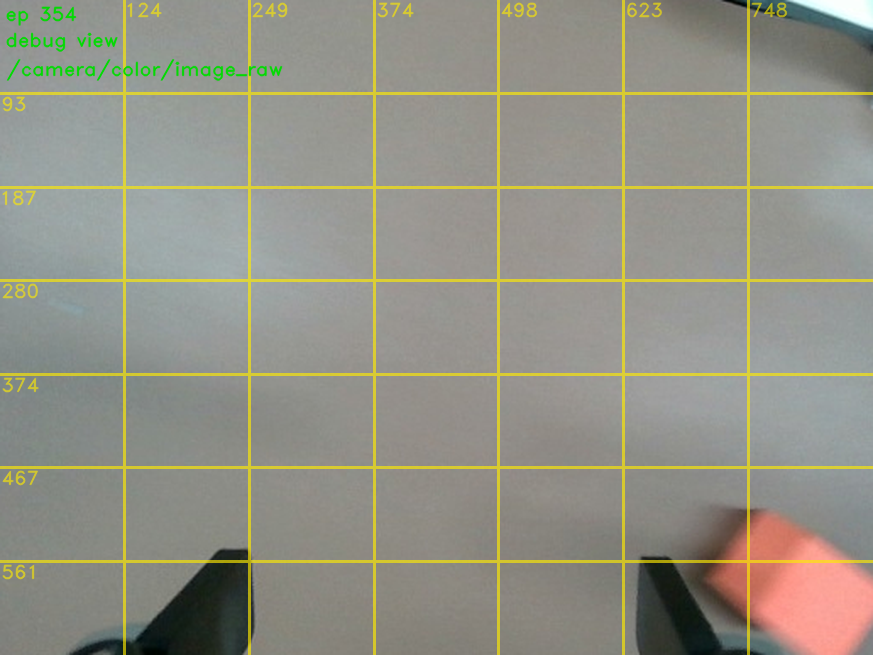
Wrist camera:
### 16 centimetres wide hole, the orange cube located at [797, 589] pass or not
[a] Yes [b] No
a

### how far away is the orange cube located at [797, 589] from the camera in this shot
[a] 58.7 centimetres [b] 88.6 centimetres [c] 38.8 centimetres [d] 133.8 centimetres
c

